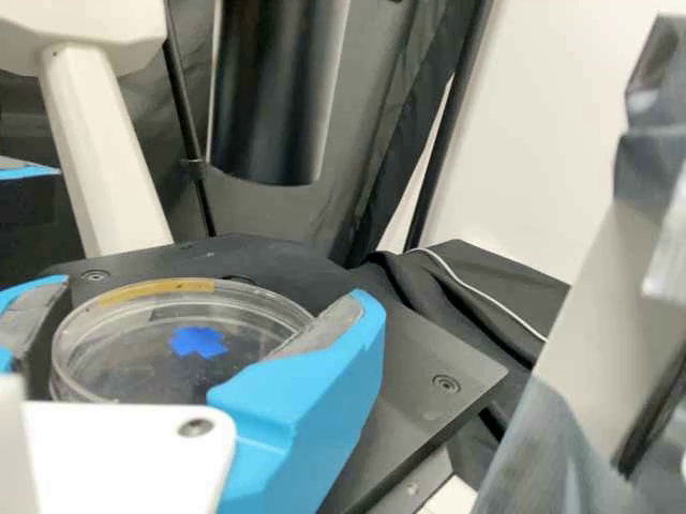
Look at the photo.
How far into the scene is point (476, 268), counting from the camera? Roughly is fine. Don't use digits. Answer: eighty-eight centimetres
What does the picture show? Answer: A gripper with blue fingers is around a clear dish with a blue patch in it, on a black platform beneath a dark cylinder, with dark fabric behind.
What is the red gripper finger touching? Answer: The gripper finger is blue, not red, and it is at the edge of a clear round dish.
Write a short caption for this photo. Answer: A robot gripper holds a clear round dish over a dark platform.
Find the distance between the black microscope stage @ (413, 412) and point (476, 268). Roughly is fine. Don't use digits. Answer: seventy-two centimetres
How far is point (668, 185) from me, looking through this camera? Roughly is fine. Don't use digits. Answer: eight centimetres
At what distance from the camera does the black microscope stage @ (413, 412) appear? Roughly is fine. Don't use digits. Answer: nineteen centimetres
